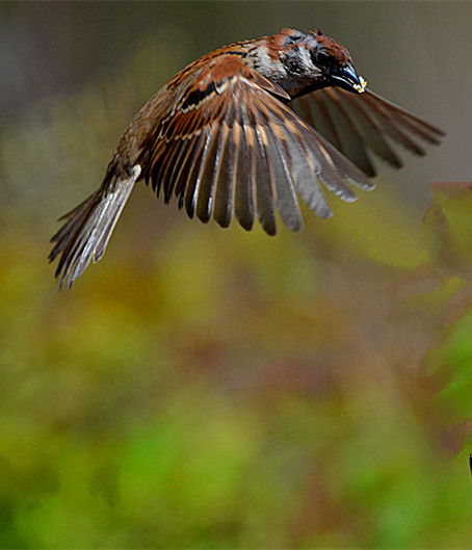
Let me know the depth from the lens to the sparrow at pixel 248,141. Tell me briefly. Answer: Roughly 35.3 cm.
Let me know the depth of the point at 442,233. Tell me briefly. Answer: Roughly 40.4 cm.
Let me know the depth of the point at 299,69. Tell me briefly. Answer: Roughly 36.2 cm.
